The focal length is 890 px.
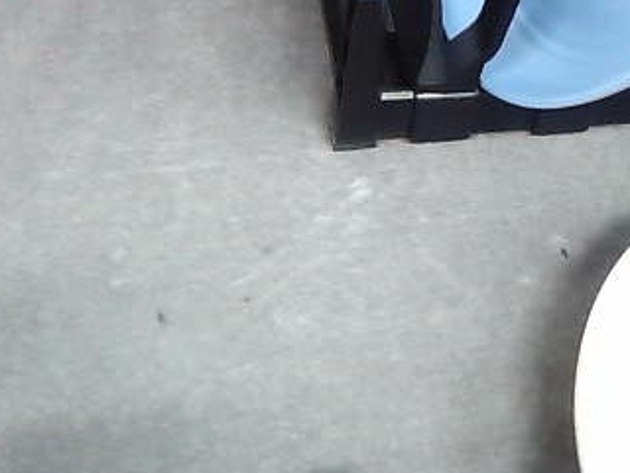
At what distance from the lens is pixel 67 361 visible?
0.295 metres

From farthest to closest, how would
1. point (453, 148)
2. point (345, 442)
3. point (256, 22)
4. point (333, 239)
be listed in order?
point (256, 22) > point (453, 148) > point (333, 239) > point (345, 442)

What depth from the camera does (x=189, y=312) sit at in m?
0.305

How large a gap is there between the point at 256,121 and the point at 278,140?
1.2cm

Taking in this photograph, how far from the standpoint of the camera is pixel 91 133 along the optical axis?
1.106 ft

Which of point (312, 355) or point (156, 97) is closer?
point (312, 355)

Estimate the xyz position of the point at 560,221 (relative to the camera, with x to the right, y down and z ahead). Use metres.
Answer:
(0.093, -0.006, 0.333)

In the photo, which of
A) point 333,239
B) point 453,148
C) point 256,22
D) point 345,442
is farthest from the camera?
point 256,22

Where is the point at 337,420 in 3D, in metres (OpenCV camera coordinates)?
(0.007, 0.060, 0.290)

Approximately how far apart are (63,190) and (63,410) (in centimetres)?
7.9

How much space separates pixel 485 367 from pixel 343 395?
0.050m

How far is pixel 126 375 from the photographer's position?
293mm

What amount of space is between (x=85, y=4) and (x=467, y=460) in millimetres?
225

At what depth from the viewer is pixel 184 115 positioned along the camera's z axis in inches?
13.52

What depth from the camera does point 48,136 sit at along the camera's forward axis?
33.5 centimetres

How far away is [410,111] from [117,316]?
0.418 ft

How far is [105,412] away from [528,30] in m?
0.201

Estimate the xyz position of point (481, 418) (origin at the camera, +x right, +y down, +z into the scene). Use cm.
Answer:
(5.5, 6.1, 29.3)

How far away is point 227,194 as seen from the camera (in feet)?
1.079

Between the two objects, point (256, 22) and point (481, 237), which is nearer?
point (481, 237)

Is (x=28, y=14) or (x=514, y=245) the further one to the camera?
(x=28, y=14)

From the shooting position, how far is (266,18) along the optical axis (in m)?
0.370

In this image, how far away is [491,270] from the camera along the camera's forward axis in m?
0.321
